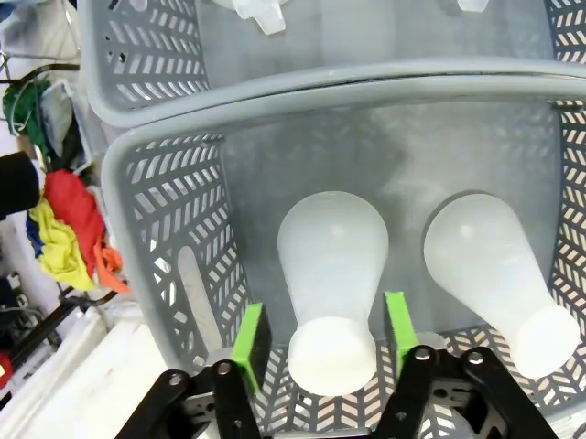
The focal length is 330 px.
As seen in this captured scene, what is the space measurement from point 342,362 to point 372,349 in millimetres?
14

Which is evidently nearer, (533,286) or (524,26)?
(533,286)

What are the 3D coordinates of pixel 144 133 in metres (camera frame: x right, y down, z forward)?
(-0.061, -0.037, 0.121)

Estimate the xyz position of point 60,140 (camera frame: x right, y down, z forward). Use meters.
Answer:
(-0.924, -0.333, 1.051)

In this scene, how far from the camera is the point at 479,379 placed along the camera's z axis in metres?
0.082

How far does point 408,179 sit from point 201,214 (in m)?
0.150

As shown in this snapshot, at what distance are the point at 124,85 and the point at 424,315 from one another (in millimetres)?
281

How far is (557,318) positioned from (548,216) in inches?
6.15

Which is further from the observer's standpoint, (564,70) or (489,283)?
(489,283)

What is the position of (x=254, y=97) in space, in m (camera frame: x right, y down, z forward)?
(-0.015, -0.045, 0.112)

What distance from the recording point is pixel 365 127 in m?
0.227

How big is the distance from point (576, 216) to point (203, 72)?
0.317 m

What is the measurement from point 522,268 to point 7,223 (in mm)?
2173

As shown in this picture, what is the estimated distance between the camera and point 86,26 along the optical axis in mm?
107

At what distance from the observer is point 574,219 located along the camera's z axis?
8.10 inches

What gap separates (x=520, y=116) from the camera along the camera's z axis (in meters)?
0.206

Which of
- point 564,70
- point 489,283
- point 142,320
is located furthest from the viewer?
point 142,320

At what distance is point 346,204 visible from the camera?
0.233 metres

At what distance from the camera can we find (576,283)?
0.205m

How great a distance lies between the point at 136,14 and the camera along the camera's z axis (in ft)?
0.459

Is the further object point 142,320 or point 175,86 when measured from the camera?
point 142,320

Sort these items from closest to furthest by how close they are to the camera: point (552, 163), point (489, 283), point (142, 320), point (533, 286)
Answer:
1. point (533, 286)
2. point (489, 283)
3. point (552, 163)
4. point (142, 320)

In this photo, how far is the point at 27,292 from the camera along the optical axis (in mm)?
1545
